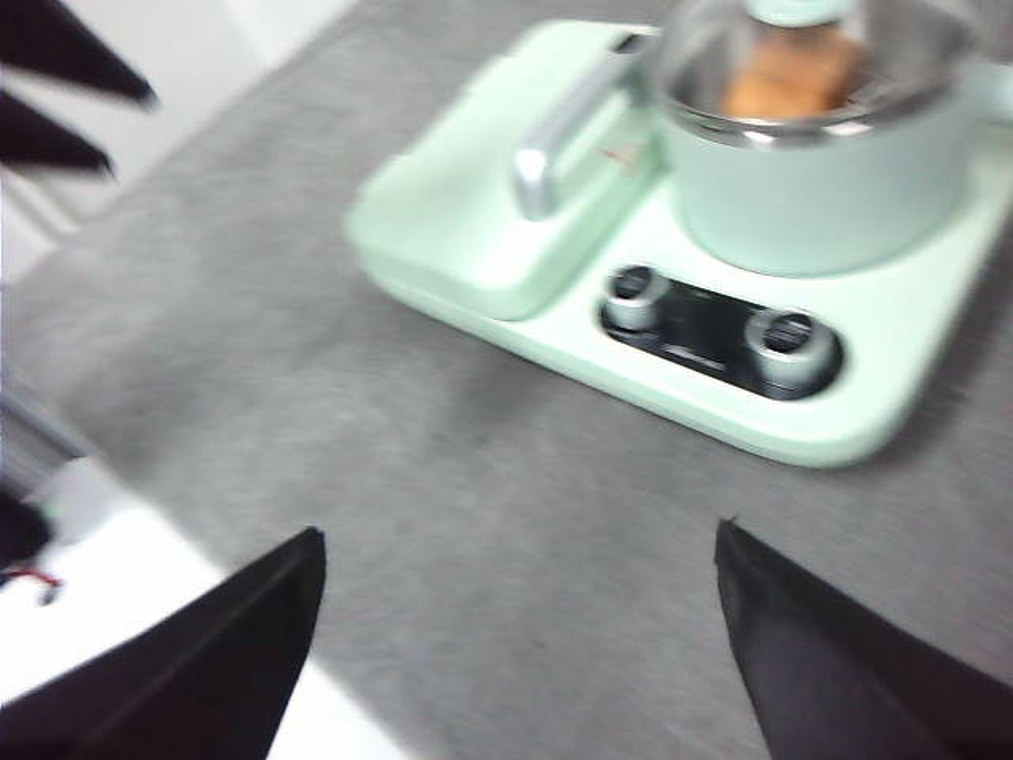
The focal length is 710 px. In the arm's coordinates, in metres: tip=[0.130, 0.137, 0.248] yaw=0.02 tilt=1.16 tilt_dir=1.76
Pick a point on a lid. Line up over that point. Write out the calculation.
Lid: pixel (800, 70)
Where the gripper would land: below the image
Error right in the image ≈ 0.112 m
Error up in the image ≈ 0.279 m
Image right, in the arm's axes = (cos(yaw), sin(yaw)) = (cos(0.02), sin(0.02)) = (1.000, 0.020)
Image up, in the arm's axes = (-sin(yaw), cos(yaw)) = (-0.020, 1.000)
Move = error right × image right + error up × image up = 0.112 × (1.000, 0.020) + 0.279 × (-0.020, 1.000) = (0.106, 0.281) m
Target = tip + move = (0.130, 0.137) + (0.106, 0.281) = (0.236, 0.418) m
Distance to move = √(0.106² + 0.281²) = 0.300 m
Already lined up (within 0.02 m)? 0.300 ≥ 0.02, so no
